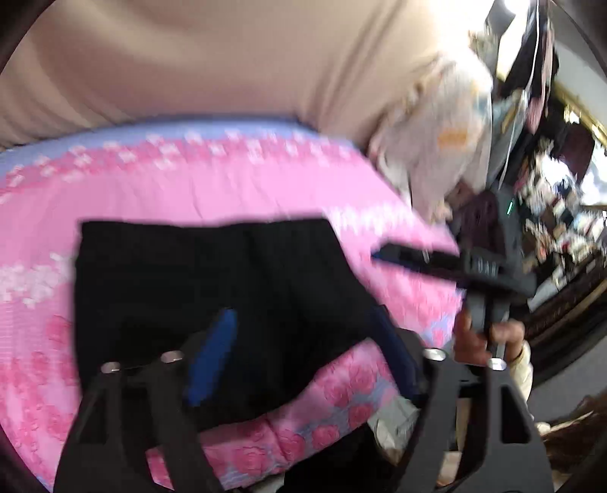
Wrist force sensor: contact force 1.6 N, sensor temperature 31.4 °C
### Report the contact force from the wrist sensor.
1.6 N

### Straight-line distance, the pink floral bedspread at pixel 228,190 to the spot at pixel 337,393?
Roughly 13 inches.

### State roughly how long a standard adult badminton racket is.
A standard badminton racket is about 67 centimetres long.

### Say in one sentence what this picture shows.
A dark piece of clothing lies on a bed with a pink floral cover, while a hand holds a black device at the right.

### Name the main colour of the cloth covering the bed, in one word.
Pink

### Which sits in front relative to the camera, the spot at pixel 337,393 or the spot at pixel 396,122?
Closer: the spot at pixel 337,393

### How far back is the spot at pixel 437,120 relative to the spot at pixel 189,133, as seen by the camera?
That's about 3 inches.

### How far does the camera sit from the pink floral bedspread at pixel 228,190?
Close to 14 inches.

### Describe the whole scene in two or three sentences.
A black garment is spread out on a bed with a pink flowered cover, and the dark jaws of a gripper with blue tips reach in from the bottom. On the right, a person's hand grips a black device. Clothes and clutter fill the background on that side, and a plain beige surface rises behind the bed.

